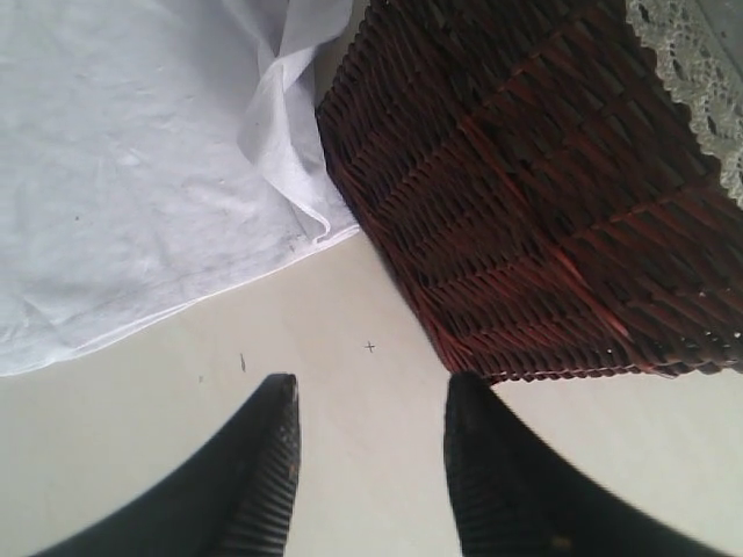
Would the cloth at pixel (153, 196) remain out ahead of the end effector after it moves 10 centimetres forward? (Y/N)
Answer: Y.
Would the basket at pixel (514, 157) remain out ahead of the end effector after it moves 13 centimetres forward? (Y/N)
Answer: Y.
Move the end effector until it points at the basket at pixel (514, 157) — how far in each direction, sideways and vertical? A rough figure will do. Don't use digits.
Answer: Right by eight centimetres; up by two centimetres.
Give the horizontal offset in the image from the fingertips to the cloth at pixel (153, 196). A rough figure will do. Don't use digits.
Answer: Left by sixteen centimetres.
